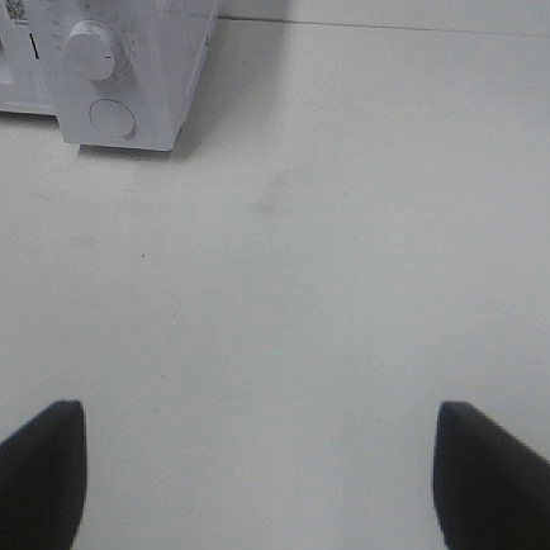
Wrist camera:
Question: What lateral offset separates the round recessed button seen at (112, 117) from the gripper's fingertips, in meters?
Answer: About 0.109 meters to the left, I think.

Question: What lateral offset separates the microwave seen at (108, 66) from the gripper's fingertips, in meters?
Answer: About 0.100 meters to the left, I think.

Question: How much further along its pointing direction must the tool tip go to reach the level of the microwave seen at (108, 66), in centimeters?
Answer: Around 37.0 centimeters forward.

